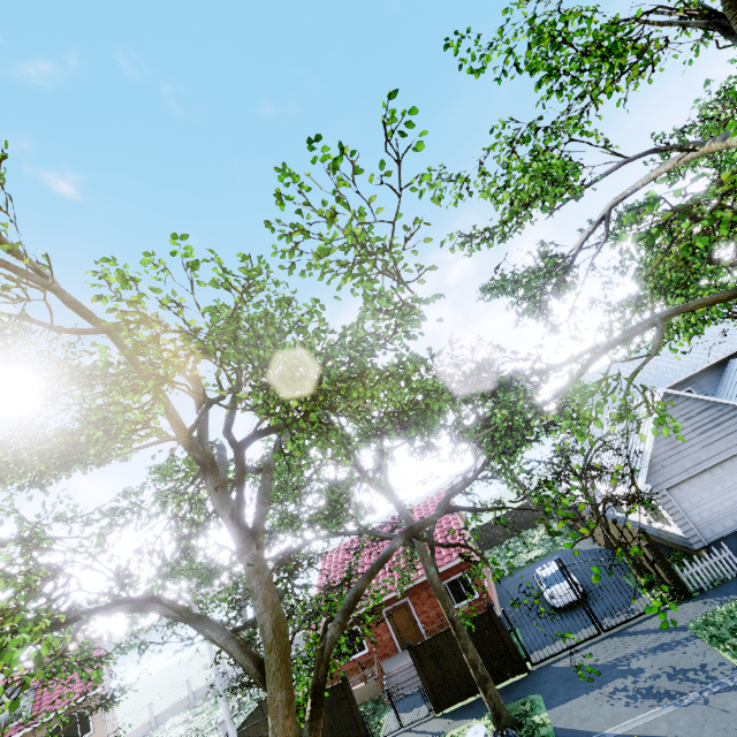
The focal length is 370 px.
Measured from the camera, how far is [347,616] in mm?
6293

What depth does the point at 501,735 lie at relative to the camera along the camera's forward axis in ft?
38.5

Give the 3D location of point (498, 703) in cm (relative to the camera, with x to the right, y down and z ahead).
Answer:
(427, 1103, 1215)

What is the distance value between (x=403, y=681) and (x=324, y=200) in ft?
71.0

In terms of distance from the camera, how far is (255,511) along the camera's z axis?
23.2ft

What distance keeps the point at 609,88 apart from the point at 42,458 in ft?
44.0

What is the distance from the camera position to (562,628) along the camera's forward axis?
1448 centimetres

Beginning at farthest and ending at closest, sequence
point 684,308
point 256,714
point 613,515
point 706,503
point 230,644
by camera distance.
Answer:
point 613,515 > point 256,714 > point 706,503 > point 684,308 > point 230,644

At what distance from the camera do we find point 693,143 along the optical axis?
7.52 m

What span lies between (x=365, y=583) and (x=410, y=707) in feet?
48.0

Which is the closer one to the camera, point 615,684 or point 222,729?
point 615,684

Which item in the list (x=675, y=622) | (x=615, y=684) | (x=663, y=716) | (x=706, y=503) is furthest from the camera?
(x=706, y=503)

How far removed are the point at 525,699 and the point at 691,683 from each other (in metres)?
5.25

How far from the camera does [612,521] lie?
17281 mm

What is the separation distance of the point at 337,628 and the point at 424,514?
66.4 ft

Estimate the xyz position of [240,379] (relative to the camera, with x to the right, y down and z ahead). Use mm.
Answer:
(-2341, 199, 6719)

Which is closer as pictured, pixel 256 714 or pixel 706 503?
pixel 706 503

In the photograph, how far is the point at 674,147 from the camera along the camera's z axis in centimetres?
767

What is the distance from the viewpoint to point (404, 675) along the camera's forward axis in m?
18.0

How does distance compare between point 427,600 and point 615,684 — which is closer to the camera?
point 615,684

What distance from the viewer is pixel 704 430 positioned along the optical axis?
16.4 meters

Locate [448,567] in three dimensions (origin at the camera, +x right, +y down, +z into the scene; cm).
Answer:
(441, 1095, 2031)

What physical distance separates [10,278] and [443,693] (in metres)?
19.0
